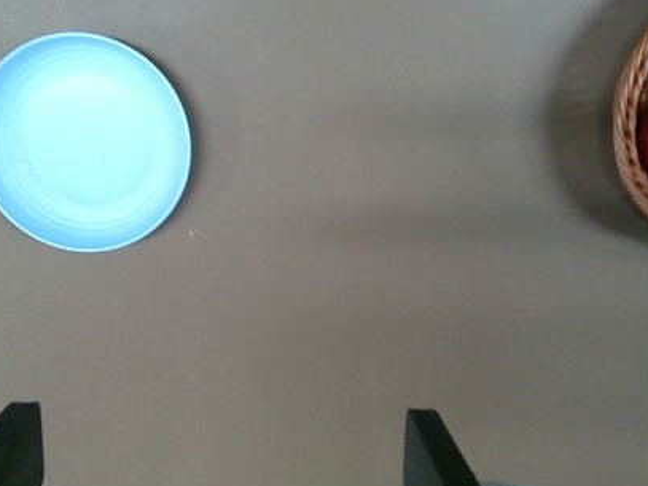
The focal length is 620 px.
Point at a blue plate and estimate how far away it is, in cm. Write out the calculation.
Location: (78, 123)
Edges: (81, 34), (81, 250)
Size in the image = 250 - 34 = 216 px
Real size ≈ 19.7 cm
Depth = focal length · real size / size in the image = 620 · 19.7 / 216 = 56.5 cm
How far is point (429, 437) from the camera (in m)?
0.13
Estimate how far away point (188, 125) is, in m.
0.55
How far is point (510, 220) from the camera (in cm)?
59.2
